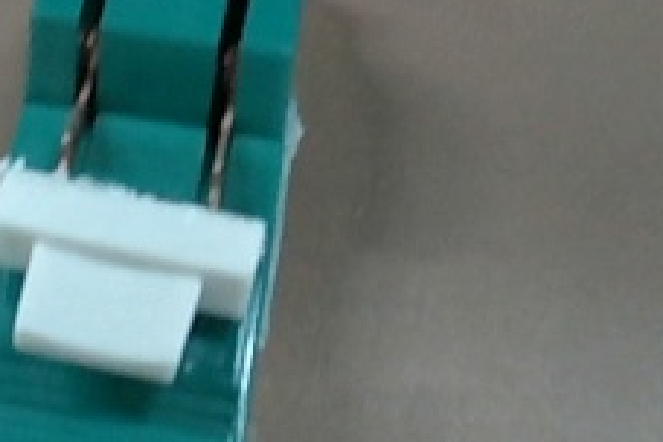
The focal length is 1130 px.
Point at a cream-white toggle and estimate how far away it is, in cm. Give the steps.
Position in the image: (114, 274)
Endpoints: (21, 297), (186, 332)
Span in pixels = √((186 - 21)² + (332 - 297)²) = 169 px
Real span ≈ 2.2 cm
Distance from the camera = focal length · real span / span in pixels = 1130 · 2.2 / 169 = 14.7 cm
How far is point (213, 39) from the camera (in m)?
0.170
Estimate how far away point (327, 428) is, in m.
0.187
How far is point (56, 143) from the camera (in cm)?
17.8
